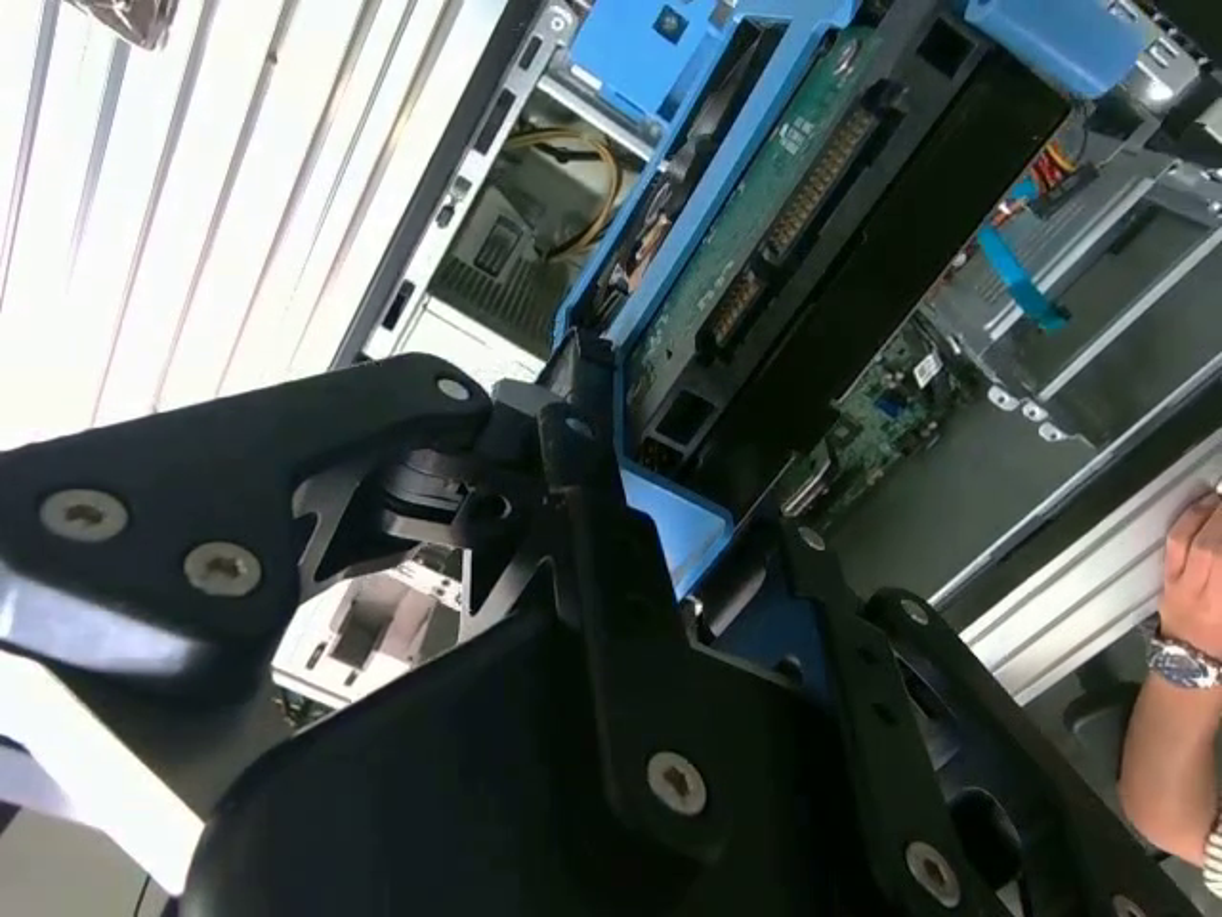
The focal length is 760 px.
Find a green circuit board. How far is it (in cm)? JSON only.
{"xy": [783, 180], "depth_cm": 11.8}
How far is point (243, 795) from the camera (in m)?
0.055
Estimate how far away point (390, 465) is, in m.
0.101
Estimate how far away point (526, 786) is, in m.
0.066
